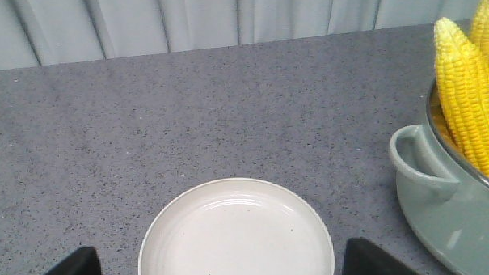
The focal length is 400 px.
For the next grasp on the white plate, shift left or shift right? Reply in plain English.
Right for the white plate.

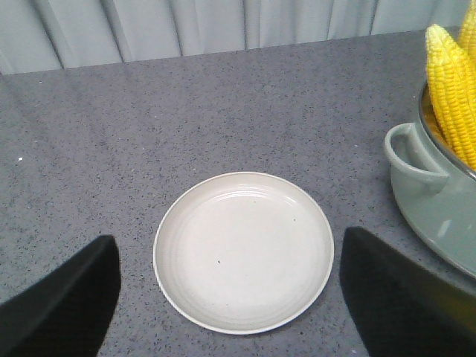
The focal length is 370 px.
For the next grasp on the pale green electric pot, shift left or shift right? Reply in plain English.
Right for the pale green electric pot.

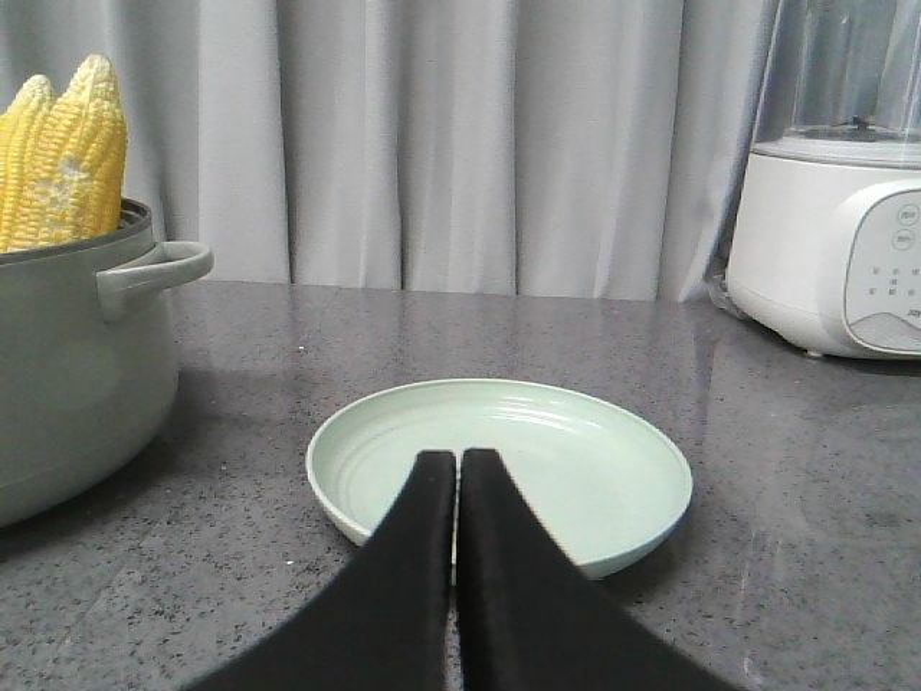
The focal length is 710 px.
For the next grasp on the corn at 62,147, shift left or shift right? Reply in plain English.
Left for the corn at 62,147.

